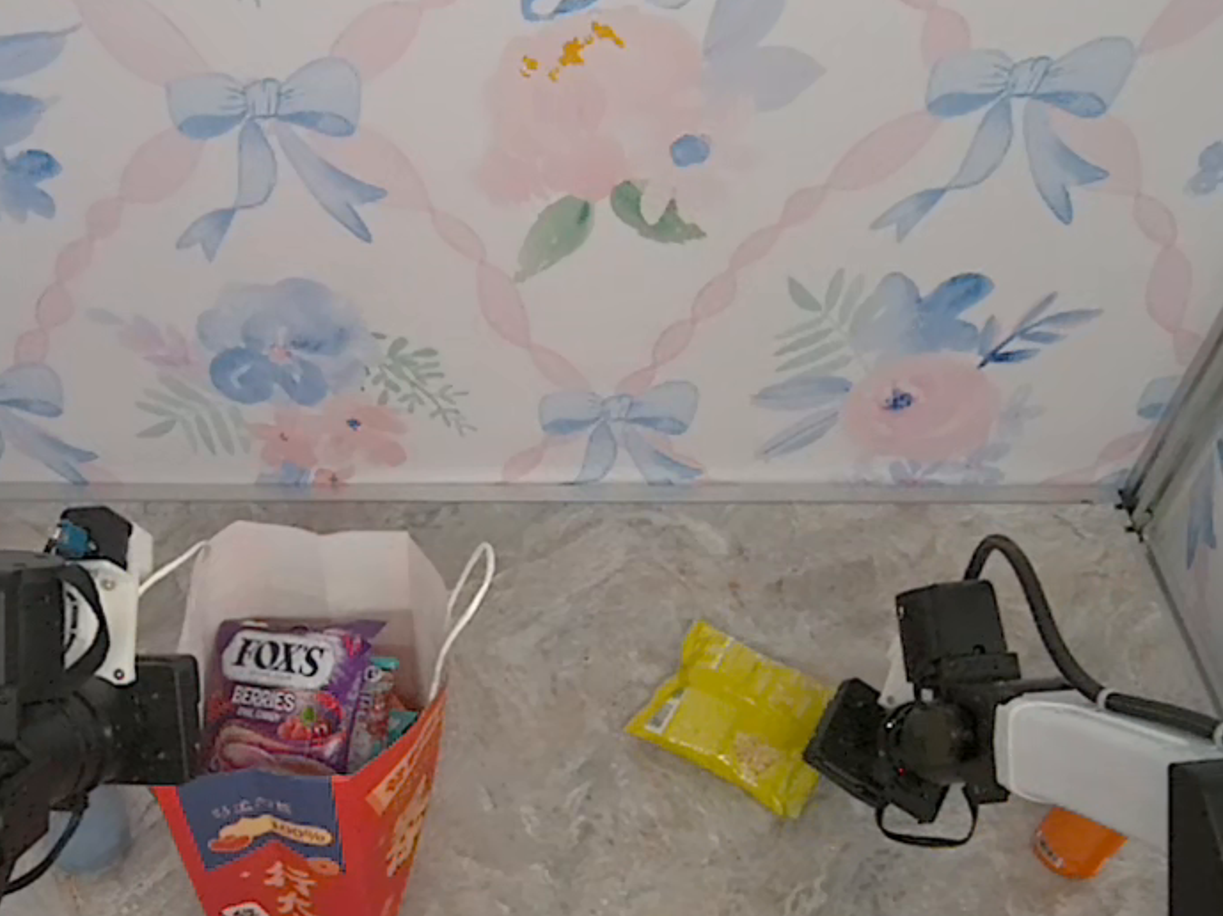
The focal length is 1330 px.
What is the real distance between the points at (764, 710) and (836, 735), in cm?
11.6
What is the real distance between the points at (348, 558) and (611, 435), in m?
0.457
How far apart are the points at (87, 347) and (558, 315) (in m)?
0.405
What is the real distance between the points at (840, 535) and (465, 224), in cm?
44.6
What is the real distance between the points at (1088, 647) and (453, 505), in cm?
56.5
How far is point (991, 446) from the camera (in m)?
1.240
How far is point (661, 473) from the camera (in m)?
1.265
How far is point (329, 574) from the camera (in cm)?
86.3
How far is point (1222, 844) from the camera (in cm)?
54.4
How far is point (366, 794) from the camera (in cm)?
74.6
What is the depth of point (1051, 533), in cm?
121.2
